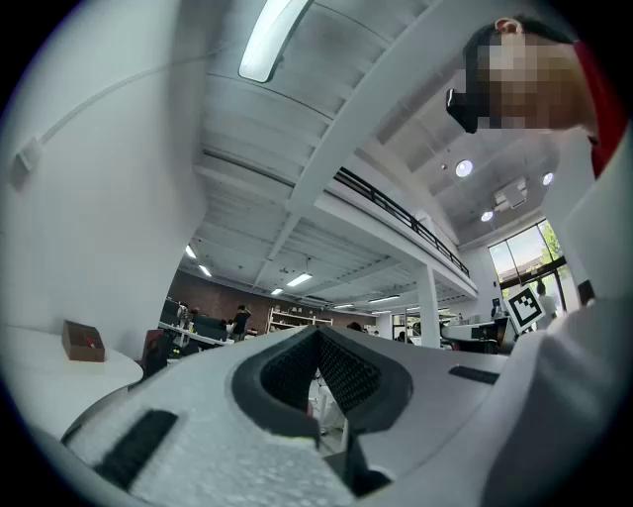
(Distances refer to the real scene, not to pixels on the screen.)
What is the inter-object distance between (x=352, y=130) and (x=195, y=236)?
372.8cm

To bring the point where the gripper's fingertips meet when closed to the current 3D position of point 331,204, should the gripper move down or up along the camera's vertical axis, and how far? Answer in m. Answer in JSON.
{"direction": "up", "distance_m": 0.590}

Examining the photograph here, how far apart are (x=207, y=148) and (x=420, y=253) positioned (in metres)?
3.398

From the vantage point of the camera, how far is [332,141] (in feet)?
3.010

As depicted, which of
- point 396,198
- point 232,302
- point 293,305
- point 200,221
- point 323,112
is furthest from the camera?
point 293,305

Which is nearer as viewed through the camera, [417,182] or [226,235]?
[226,235]

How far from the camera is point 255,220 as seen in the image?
2.244m

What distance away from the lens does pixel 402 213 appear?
3.167 meters

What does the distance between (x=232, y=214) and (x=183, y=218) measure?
2.759ft

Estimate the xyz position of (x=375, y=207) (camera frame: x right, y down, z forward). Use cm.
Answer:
(80.8, -60.2, 189.7)

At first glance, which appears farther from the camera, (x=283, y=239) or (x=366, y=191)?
(x=366, y=191)

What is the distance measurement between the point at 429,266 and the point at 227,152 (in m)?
3.459

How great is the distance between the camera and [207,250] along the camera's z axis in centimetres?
360.4

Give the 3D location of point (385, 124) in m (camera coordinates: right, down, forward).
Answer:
(1.914, -3.511, 3.144)

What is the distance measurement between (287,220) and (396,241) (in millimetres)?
1597

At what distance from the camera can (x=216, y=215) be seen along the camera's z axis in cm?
221.0

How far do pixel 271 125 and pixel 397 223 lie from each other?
6.573 ft

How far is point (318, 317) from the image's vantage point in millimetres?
5902

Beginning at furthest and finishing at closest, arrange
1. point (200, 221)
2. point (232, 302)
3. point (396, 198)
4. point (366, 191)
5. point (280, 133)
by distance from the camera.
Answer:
point (232, 302), point (396, 198), point (366, 191), point (200, 221), point (280, 133)

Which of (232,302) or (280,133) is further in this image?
(232,302)

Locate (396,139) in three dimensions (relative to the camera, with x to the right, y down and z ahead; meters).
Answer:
(2.338, -3.278, 3.421)

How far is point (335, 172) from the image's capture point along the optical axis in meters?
1.145

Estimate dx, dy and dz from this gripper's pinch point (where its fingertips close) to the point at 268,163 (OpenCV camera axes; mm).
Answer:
(-482, -945, 1239)

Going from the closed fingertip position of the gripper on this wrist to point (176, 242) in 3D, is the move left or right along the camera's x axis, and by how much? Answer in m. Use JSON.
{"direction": "left", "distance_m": 1.636}

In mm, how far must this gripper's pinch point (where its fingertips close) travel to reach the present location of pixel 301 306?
6184

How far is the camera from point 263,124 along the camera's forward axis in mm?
999

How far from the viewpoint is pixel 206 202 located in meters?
1.849
